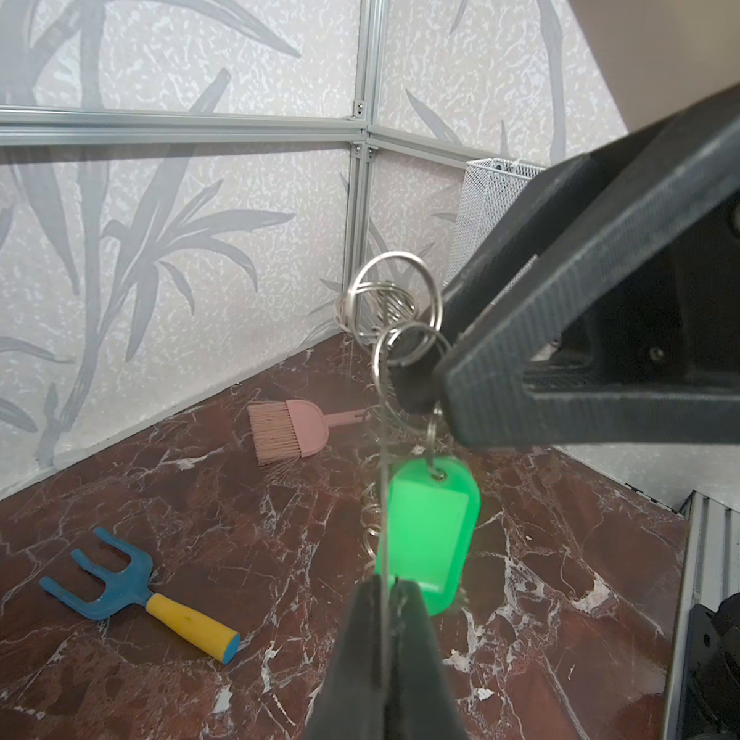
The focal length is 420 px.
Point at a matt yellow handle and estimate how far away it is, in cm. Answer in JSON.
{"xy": [193, 625], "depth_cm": 40.4}
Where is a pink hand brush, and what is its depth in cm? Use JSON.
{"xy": [291, 425], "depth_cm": 66.5}
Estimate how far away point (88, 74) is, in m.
0.458
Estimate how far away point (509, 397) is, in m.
0.078
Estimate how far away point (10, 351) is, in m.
0.499
